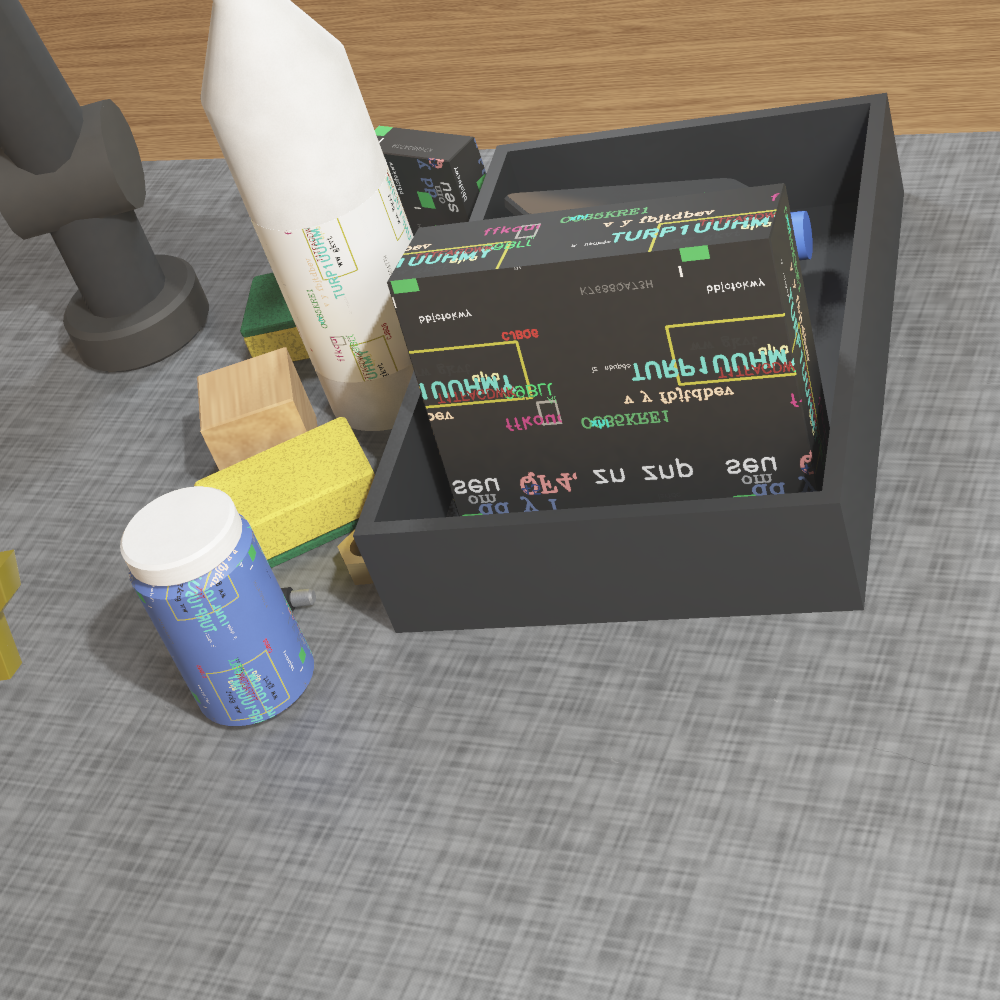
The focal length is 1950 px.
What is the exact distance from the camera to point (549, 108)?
2966 mm

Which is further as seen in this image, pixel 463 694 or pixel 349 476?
pixel 349 476

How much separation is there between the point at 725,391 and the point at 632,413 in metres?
0.053

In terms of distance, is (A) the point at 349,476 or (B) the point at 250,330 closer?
(A) the point at 349,476

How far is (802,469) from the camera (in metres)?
1.047

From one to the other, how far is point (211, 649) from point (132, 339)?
0.393m

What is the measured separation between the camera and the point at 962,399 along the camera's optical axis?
110.3 centimetres

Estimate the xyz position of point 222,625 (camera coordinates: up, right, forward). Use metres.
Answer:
(-0.065, -0.144, 1.011)

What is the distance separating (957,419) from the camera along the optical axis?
1.092 metres

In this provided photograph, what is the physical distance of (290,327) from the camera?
4.265 feet

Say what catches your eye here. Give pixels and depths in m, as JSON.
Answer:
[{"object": "box", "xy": [617, 353], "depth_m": 1.033}, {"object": "sponge", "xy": [300, 490], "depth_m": 1.151}]

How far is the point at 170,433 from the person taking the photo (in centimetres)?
129.8

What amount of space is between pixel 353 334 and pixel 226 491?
4.81 inches

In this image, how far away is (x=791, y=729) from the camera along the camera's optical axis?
0.956 metres

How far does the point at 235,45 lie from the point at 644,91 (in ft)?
6.273

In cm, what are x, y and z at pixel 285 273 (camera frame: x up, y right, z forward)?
(13.6, -12.8, 117.0)

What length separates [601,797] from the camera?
957 millimetres

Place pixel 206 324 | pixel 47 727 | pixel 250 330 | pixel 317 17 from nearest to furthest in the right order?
1. pixel 47 727
2. pixel 250 330
3. pixel 206 324
4. pixel 317 17
